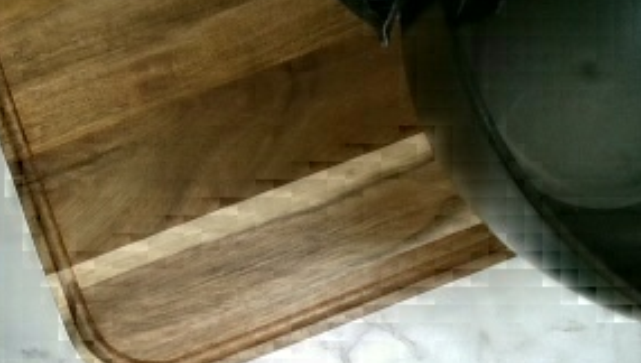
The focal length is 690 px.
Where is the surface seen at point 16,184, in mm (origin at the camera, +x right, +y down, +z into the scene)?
(-185, 2, 413)

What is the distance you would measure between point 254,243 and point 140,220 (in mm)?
70

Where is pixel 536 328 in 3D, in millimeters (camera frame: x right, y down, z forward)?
(129, 87, 427)

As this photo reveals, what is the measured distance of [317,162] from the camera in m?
0.423

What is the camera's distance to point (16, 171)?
0.414 metres

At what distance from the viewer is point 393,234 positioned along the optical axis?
42.1 cm

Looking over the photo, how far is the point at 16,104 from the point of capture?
418mm

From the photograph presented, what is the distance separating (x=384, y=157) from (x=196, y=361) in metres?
0.165

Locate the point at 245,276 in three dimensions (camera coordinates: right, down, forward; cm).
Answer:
(-4.5, 5.7, 41.2)

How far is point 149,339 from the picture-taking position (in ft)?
1.332

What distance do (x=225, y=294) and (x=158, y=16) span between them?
179 millimetres

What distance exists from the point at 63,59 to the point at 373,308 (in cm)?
24.4

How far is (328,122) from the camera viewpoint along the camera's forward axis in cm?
42.7

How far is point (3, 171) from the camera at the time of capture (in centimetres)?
42.6

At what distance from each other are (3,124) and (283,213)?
182mm

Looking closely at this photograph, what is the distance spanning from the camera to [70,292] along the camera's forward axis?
407 mm

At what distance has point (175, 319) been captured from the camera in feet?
1.338

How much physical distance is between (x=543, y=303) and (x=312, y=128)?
174 millimetres
